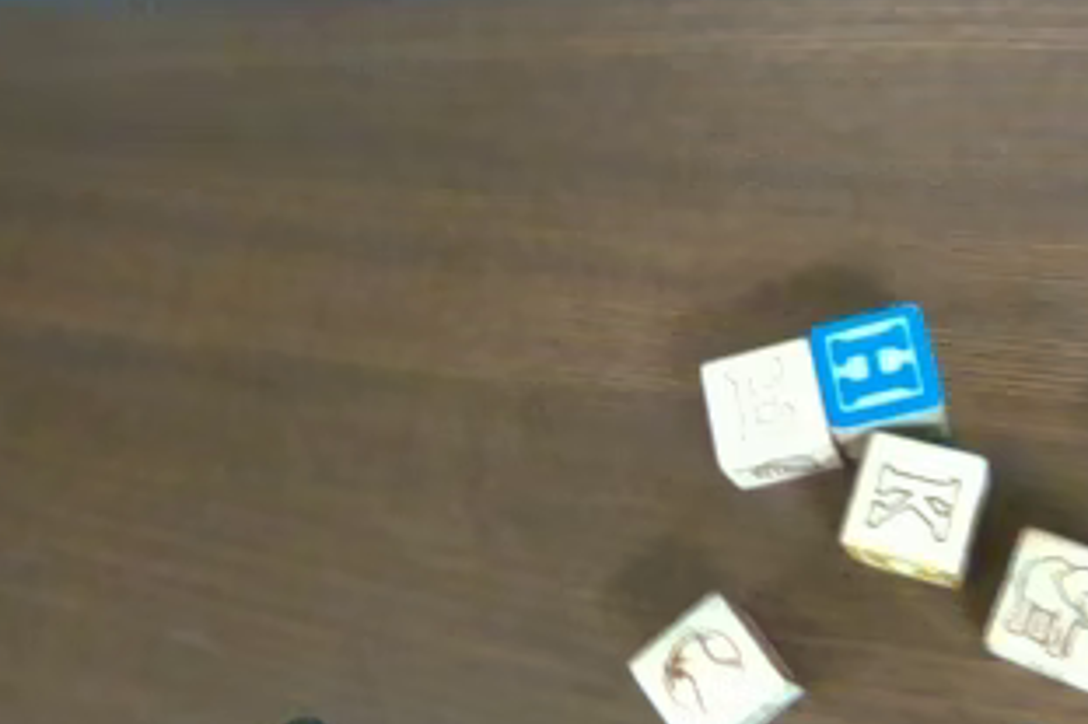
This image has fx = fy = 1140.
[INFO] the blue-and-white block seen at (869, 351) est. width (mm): 30
